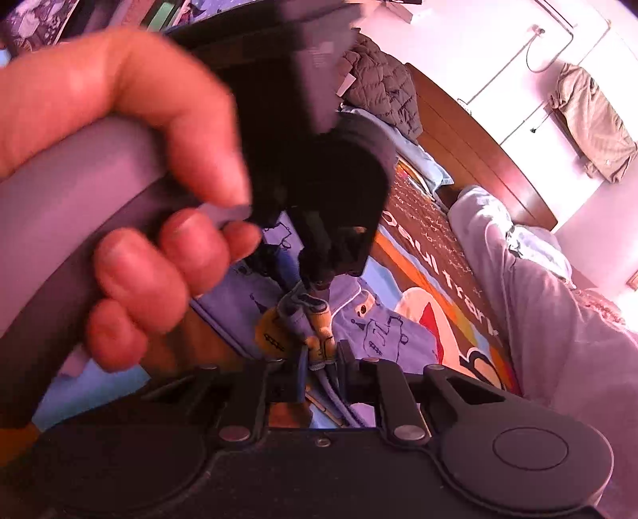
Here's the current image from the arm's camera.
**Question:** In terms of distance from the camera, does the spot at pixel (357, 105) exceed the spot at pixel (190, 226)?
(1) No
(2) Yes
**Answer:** (2)

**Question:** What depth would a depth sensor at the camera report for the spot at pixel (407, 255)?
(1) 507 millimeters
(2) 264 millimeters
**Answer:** (1)

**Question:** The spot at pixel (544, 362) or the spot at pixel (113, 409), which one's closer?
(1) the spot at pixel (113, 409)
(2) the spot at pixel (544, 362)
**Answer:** (1)

